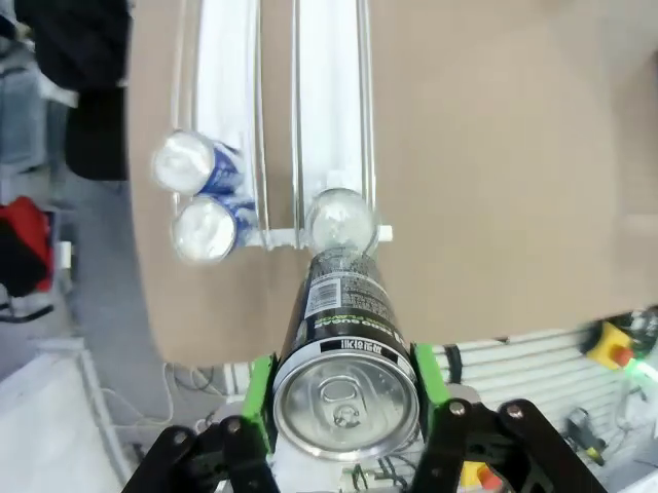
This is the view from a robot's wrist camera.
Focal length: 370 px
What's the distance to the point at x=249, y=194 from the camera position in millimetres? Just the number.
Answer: 404
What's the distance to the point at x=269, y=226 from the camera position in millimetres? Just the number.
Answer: 414
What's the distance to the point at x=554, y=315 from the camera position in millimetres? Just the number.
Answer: 449
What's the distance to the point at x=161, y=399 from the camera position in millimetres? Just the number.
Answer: 1408
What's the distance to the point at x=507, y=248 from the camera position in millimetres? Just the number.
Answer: 429
